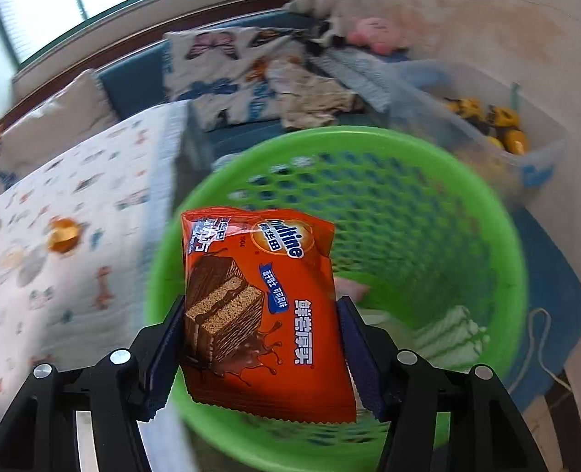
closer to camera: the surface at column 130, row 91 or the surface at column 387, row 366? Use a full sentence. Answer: Comparing how far the surface at column 130, row 91 and the surface at column 387, row 366 are from the camera, the nearer is the surface at column 387, row 366.
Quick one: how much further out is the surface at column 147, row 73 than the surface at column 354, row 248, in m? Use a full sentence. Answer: Relative to the camera, the surface at column 147, row 73 is deeper than the surface at column 354, row 248 by 0.579 metres.
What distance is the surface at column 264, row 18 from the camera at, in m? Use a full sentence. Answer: The depth at the surface at column 264, row 18 is 0.965 metres.
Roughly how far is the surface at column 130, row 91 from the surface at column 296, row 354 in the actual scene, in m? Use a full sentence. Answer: The surface at column 296, row 354 lies at a distance from the surface at column 130, row 91 of about 1.294 metres.
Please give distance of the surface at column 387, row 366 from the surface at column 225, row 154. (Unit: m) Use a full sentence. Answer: Going straight from the surface at column 387, row 366 to the surface at column 225, row 154 covers 0.874 metres.
